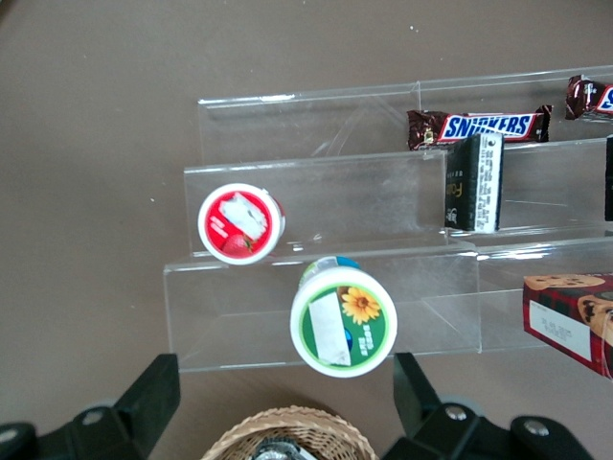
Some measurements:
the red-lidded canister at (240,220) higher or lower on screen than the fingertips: higher
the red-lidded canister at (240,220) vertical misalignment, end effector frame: up 4.8 cm
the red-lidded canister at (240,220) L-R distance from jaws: left 3.7 cm
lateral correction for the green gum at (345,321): right
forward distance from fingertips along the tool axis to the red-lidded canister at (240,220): 9.6 cm
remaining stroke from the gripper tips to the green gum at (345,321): 3.0 cm
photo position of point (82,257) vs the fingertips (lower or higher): higher
